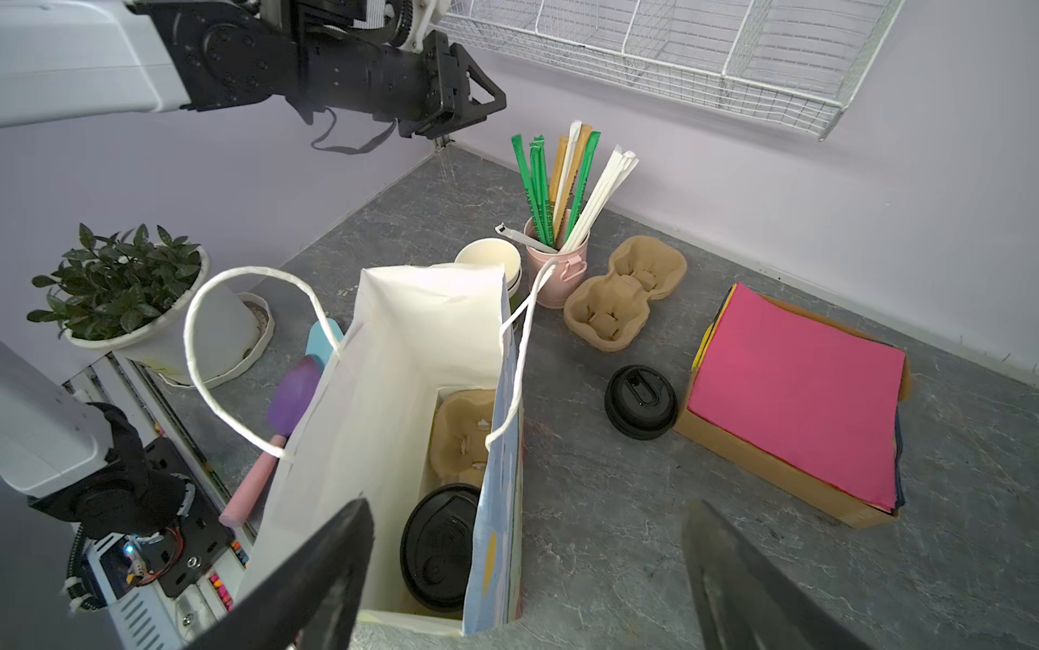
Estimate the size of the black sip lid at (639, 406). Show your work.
Actual size: about 8.7 cm
Edges: (625, 434), (657, 371)
Size in pixels = sqrt((657 - 625)^2 + (434 - 371)^2) = 71 px
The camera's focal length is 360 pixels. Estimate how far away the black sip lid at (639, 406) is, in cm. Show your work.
Depth = focal length * actual size / size in pixels = 360 * 8.7 / 71 = 44.1 cm
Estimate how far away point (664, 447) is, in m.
0.46
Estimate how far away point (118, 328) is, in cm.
43.3
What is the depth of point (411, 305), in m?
0.31
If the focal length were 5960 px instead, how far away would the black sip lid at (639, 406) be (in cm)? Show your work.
Depth = focal length * actual size / size in pixels = 5960 * 8.7 / 71 = 730.3 cm
